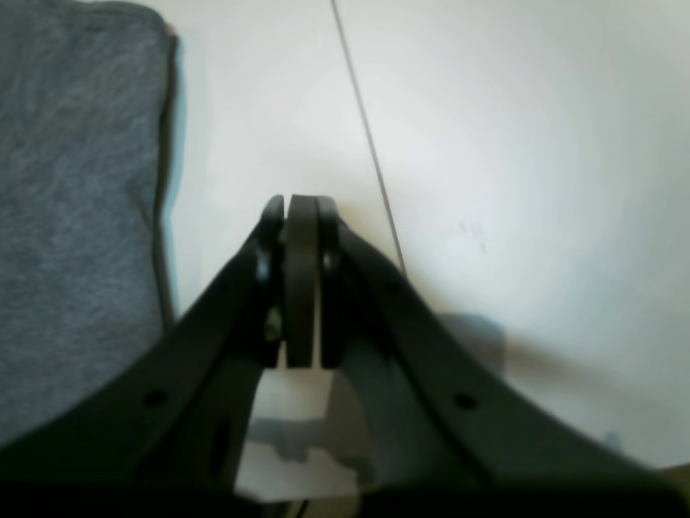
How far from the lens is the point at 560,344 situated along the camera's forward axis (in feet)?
0.604

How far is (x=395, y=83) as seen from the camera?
18.4 cm

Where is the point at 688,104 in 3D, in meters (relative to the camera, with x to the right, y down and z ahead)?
(0.138, -0.062, 0.171)

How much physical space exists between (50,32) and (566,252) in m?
0.273

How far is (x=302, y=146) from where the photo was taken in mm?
192

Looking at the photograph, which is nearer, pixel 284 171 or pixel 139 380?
pixel 139 380

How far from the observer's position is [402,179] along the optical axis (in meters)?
0.188

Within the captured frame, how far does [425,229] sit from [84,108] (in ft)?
0.586

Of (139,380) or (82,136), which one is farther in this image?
(82,136)

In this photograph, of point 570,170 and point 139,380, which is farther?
point 570,170

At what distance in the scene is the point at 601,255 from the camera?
0.588 ft

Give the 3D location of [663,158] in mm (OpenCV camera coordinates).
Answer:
(130, -41, 173)

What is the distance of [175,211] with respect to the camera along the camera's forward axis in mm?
203

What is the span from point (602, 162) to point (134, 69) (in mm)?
218

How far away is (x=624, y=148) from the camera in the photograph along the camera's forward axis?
0.574ft

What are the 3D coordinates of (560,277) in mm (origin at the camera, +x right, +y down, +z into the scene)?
(94, 8, 182)

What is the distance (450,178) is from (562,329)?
0.083 meters

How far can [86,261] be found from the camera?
183 mm

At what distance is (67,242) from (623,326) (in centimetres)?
25.9

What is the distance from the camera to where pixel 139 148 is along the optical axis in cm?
18.6

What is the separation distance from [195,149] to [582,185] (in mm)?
182
